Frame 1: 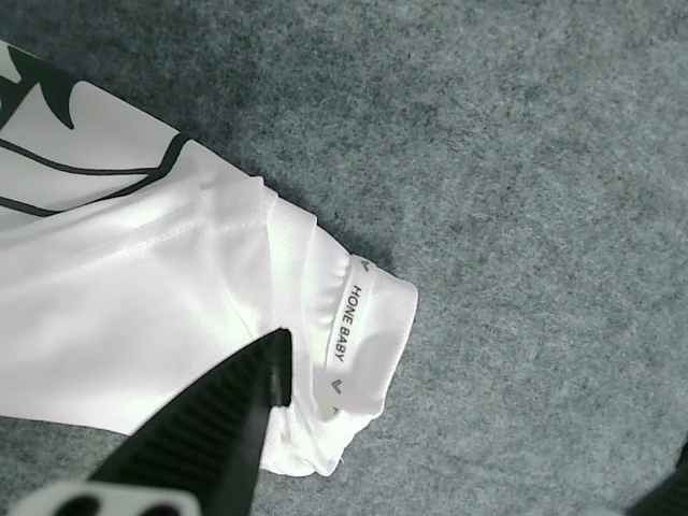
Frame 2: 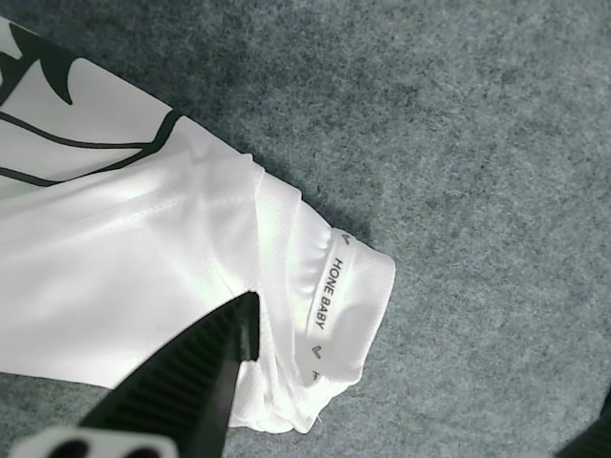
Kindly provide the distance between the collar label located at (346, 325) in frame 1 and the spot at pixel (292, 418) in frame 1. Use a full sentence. The distance from the collar label located at (346, 325) in frame 1 to the spot at pixel (292, 418) in frame 1 is 1.5 inches.
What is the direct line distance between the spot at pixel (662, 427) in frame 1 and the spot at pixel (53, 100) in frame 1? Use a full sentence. The spot at pixel (662, 427) in frame 1 and the spot at pixel (53, 100) in frame 1 sit about 11.6 inches from each other.
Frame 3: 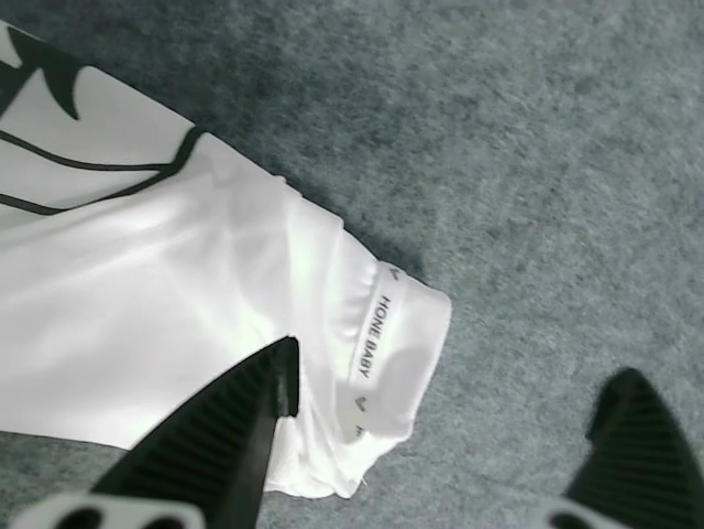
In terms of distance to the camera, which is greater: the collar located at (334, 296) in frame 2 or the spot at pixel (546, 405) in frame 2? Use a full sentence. For the collar located at (334, 296) in frame 2 versus the spot at pixel (546, 405) in frame 2, the deeper object is the spot at pixel (546, 405) in frame 2.
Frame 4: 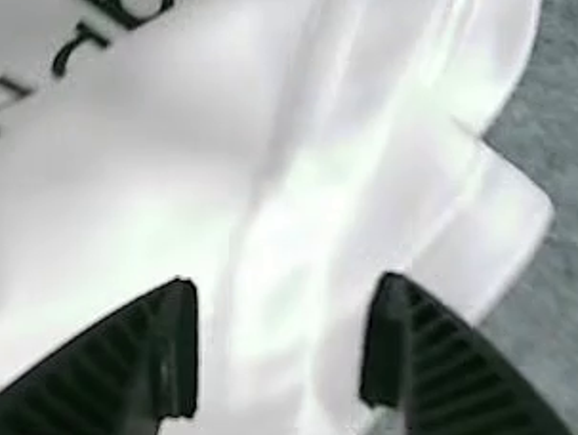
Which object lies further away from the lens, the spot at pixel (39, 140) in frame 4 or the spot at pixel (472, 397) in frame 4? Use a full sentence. Between the spot at pixel (39, 140) in frame 4 and the spot at pixel (472, 397) in frame 4, the greater distance from the camera belongs to the spot at pixel (39, 140) in frame 4.
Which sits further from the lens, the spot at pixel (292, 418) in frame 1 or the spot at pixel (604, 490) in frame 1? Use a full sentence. Of the pair the spot at pixel (604, 490) in frame 1 and the spot at pixel (292, 418) in frame 1, the one farther out is the spot at pixel (604, 490) in frame 1.
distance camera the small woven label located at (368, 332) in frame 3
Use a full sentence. The distance from the camera to the small woven label located at (368, 332) in frame 3 is 6.7 inches.
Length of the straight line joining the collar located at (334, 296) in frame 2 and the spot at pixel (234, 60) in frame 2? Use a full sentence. distance from the collar located at (334, 296) in frame 2 to the spot at pixel (234, 60) in frame 2 is roughly 4.0 inches
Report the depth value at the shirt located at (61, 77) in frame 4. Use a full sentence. From the lens, the shirt located at (61, 77) in frame 4 is about 5.4 inches away.
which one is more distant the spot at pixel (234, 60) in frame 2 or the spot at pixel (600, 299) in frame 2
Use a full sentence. Between the spot at pixel (600, 299) in frame 2 and the spot at pixel (234, 60) in frame 2, the one that lies farther from the camera is the spot at pixel (600, 299) in frame 2.
